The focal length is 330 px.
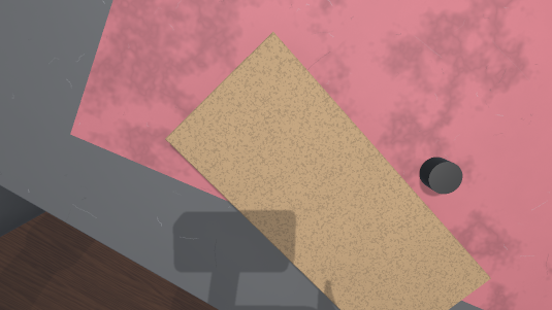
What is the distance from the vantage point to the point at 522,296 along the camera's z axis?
0.269 meters

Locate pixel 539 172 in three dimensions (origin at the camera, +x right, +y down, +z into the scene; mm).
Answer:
(200, 13, 247)

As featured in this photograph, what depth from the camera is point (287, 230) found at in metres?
0.232

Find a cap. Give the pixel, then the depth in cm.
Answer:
(441, 175), 23.0 cm

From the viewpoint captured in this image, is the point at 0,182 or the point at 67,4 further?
the point at 0,182

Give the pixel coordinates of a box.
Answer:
[325,196]

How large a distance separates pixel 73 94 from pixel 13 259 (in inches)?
50.58

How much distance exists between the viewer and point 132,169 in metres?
0.247

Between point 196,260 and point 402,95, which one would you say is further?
point 196,260

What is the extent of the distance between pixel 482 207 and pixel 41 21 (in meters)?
0.348

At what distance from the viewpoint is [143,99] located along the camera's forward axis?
0.772 feet

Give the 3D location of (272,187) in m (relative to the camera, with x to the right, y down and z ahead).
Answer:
(-0.002, 0.023, 0.226)

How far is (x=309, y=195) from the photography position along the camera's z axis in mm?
227

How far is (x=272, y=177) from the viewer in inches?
8.82

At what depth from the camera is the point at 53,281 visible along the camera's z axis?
1.179 meters

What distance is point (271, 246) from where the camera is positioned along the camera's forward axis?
0.853 ft

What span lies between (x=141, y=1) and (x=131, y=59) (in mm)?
39

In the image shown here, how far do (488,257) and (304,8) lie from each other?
0.791 feet
